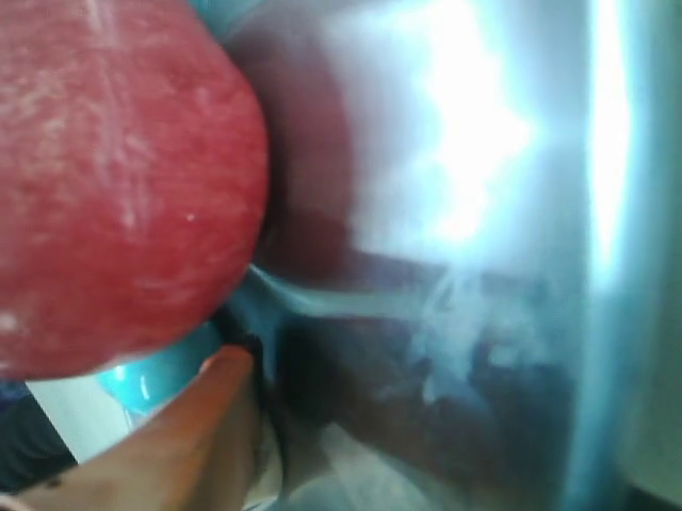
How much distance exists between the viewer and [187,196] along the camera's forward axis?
0.275 feet

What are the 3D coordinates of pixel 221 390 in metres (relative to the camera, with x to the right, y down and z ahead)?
(-0.020, 0.027, 0.089)

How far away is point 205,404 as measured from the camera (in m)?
0.085

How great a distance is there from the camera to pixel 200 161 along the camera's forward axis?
3.36 inches

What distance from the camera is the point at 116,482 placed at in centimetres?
6.3

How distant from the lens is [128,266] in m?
0.080

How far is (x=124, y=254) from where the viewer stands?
79 millimetres

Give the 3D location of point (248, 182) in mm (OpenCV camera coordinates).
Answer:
(-16, -9, 92)

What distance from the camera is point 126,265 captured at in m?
0.080

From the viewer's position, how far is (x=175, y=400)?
0.282 ft

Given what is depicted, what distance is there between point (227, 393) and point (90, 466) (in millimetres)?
25

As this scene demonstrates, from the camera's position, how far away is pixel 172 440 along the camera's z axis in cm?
7.4

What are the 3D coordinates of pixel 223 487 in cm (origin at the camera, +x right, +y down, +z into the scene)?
(-1.8, 4.0, 8.4)
